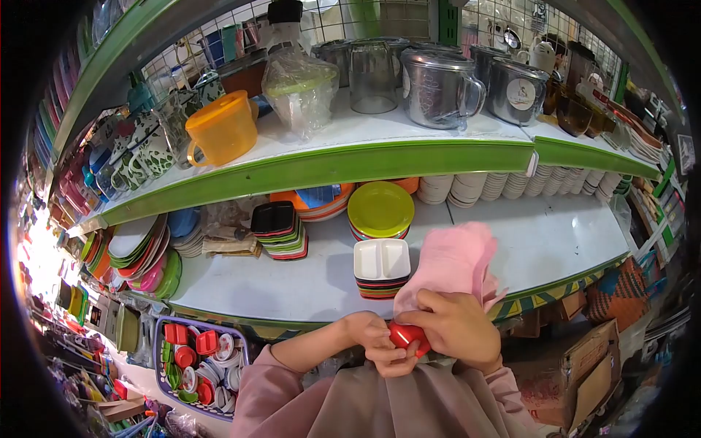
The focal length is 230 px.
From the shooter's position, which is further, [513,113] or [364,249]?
[364,249]

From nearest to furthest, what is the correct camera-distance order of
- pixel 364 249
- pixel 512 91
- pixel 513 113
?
pixel 512 91 → pixel 513 113 → pixel 364 249

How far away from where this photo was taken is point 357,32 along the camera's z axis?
393 mm

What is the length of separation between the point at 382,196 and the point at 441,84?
30.6 centimetres

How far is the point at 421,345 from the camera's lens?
26.7 cm

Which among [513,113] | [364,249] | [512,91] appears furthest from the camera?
[364,249]

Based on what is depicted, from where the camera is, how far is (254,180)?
24.4cm

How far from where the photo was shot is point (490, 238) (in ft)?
1.071

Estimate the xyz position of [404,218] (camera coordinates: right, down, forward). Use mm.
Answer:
(97, -5, 486)

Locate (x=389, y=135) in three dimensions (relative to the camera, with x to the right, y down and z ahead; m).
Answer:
(0.032, -0.092, 0.231)

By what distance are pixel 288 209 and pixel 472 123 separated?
385 mm

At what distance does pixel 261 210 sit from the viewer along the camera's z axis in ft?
1.527

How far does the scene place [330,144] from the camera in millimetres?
232

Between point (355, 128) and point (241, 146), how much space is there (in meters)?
0.144

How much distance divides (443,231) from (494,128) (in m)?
0.177

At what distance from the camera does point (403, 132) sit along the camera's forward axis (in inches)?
9.22

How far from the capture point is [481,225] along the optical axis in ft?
1.128

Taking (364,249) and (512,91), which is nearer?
(512,91)

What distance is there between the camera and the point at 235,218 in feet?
1.591

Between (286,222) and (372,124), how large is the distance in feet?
0.941

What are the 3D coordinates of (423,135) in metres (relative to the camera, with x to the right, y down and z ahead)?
(0.070, -0.093, 0.227)

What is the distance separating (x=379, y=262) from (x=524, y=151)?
293 mm
